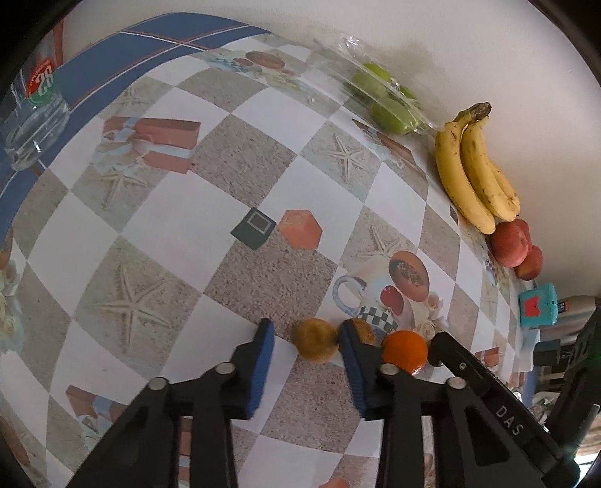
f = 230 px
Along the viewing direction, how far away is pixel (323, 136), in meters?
about 0.182 m

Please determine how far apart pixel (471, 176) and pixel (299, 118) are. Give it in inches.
about 9.0 in

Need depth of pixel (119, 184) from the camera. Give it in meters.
about 0.111 m

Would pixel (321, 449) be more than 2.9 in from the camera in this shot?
yes

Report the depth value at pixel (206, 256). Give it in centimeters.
about 12.6 cm

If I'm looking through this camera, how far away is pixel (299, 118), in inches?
about 7.0 in

